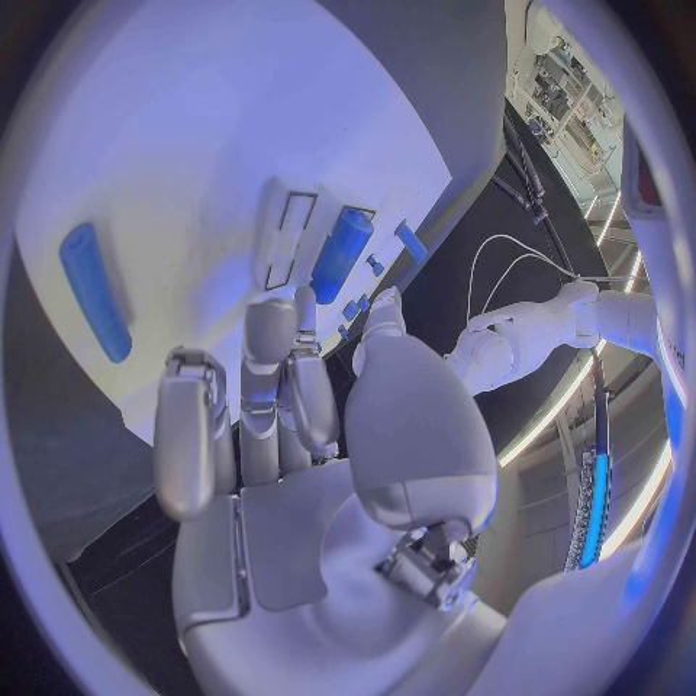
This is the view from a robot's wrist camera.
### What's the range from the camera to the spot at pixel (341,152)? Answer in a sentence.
The spot at pixel (341,152) appears at a camera distance of 8.9cm.

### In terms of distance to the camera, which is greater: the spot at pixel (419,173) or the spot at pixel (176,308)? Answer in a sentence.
Between the spot at pixel (419,173) and the spot at pixel (176,308), the object deeper in the scene is the spot at pixel (419,173).

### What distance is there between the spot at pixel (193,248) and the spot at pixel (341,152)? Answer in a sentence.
In the real scene, the spot at pixel (193,248) and the spot at pixel (341,152) are separated by 8.6cm, point to point.

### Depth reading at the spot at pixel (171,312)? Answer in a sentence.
The depth at the spot at pixel (171,312) is 7.9cm.

